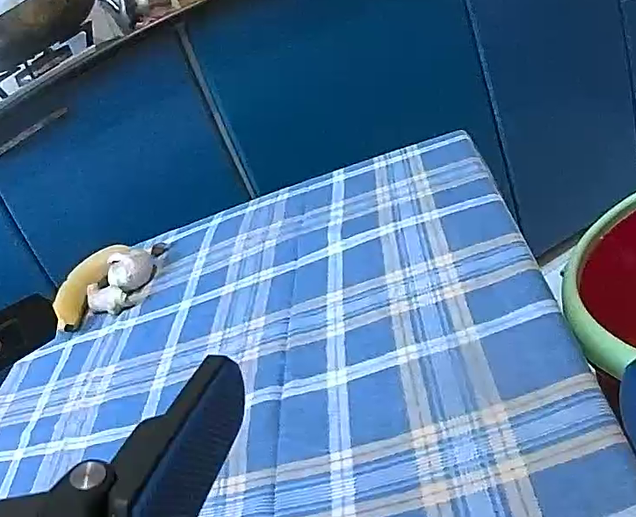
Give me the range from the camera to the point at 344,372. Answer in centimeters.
Depth: 34.3 centimeters.

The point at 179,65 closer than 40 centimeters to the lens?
No

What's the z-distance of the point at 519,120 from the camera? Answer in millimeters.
976 millimeters or so.

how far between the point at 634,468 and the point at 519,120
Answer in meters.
Approximately 0.894 meters.

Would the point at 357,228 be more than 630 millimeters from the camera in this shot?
No

